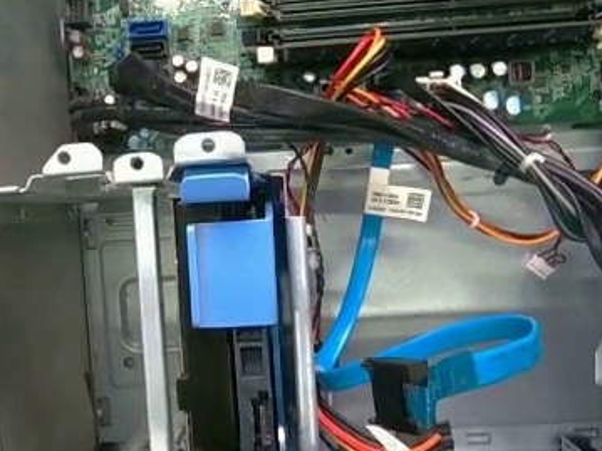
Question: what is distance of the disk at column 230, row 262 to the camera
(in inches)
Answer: 6.4 in

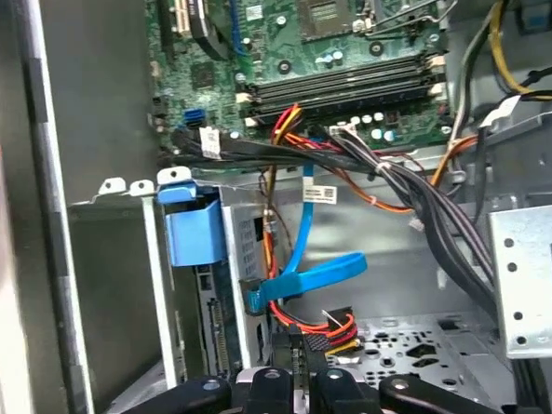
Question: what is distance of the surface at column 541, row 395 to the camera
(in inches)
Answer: 5.8 in

